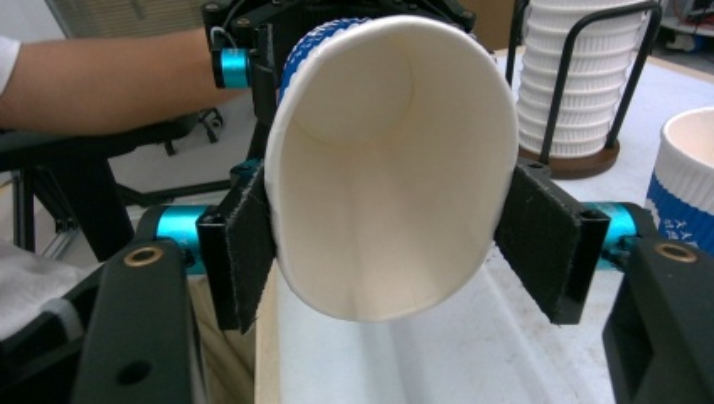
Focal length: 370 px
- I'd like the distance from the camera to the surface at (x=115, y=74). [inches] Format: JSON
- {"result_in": 12.3}
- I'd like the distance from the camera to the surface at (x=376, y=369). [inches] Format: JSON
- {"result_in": 7.7}
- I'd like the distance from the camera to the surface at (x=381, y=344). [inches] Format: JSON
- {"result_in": 8.2}
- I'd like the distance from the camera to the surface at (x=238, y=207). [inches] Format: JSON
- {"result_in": 3.1}
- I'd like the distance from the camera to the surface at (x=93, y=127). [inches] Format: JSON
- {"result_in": 13.2}
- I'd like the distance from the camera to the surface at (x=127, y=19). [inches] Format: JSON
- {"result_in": 83.7}
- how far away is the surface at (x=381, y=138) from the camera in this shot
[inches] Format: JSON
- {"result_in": 6.5}
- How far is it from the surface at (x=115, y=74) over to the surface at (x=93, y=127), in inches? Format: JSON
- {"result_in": 2.3}
